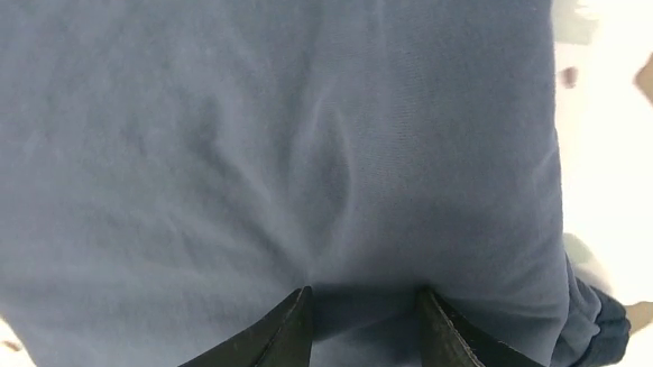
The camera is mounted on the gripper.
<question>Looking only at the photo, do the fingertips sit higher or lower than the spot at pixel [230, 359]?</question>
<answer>higher</answer>
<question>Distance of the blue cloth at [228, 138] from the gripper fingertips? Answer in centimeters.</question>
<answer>approximately 6.8 cm</answer>
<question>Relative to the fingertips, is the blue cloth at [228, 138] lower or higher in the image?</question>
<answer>higher</answer>
